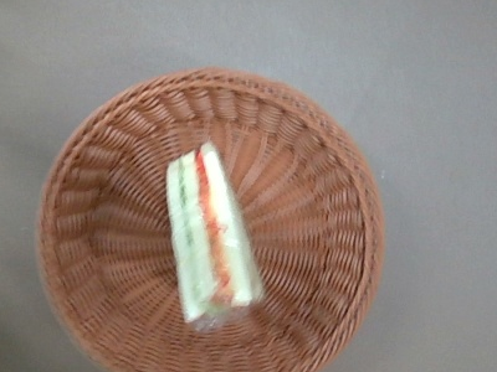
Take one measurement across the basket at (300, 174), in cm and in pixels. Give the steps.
Actual span: about 29.0 cm
Opposite edges: (39, 236), (382, 236)
Span in the image = 382 - 39 = 343 px
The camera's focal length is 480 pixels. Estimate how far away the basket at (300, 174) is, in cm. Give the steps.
Distance from the camera = focal length * actual span / span in the image = 480 * 29.0 / 343 = 40.6 cm
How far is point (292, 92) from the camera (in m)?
0.374
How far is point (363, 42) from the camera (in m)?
0.415
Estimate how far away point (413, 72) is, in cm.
41.9
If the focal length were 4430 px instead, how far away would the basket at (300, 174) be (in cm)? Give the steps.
Distance from the camera = focal length * actual span / span in the image = 4430 * 29.0 / 343 = 374.5 cm
